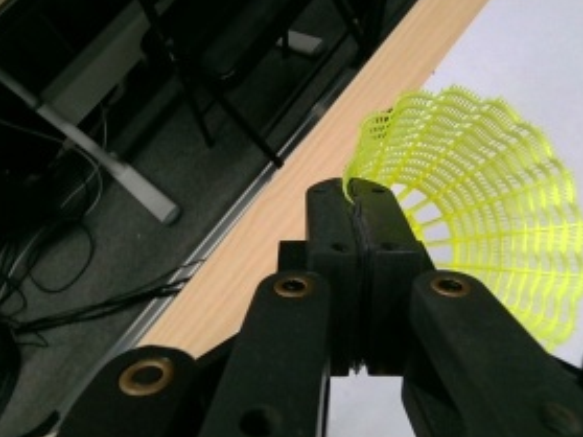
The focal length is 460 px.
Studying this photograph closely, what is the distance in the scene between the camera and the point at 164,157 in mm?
1657

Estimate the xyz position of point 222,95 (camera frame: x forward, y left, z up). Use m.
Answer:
(1.075, 0.161, 0.290)

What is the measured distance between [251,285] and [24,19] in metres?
0.702

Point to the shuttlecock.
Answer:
(487, 201)

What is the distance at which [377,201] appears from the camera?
0.114 m

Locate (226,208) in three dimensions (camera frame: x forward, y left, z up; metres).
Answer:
(1.395, 0.195, 0.032)

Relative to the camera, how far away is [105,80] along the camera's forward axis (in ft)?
5.041

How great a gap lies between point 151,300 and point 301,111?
2.417 ft

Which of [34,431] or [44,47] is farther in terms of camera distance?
[44,47]

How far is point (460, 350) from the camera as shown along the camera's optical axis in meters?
0.059

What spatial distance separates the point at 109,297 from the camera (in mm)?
1431

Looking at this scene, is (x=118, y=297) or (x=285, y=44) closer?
(x=118, y=297)

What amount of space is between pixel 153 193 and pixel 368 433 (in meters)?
1.351

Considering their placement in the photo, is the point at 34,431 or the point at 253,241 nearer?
the point at 253,241

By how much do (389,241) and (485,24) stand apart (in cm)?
43.3

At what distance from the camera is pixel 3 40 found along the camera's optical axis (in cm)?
80.5

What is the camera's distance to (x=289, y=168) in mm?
485

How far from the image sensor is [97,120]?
1.783 meters
